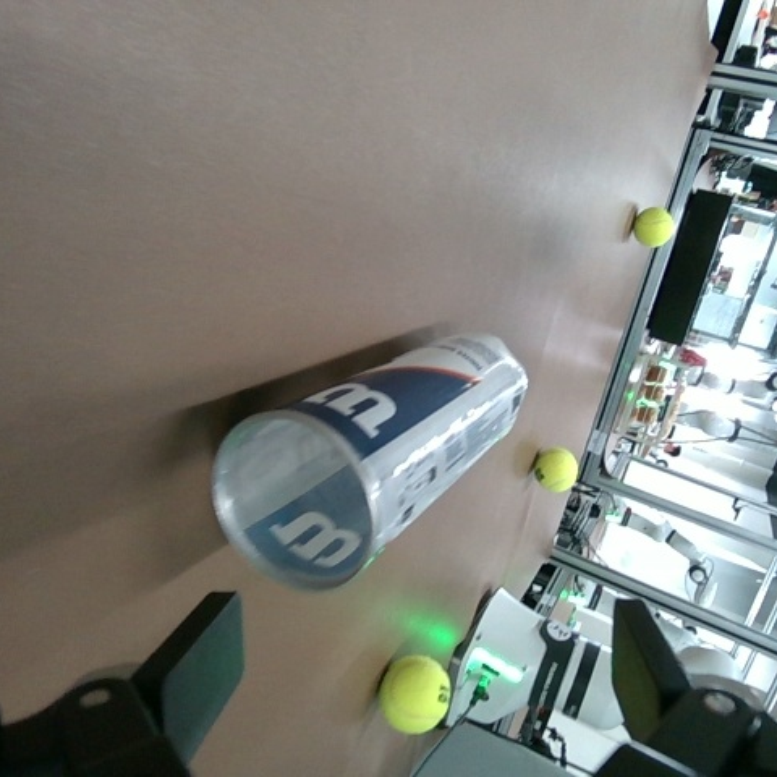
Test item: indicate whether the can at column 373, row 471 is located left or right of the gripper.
left
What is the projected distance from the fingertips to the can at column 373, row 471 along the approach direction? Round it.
~0.08 metres
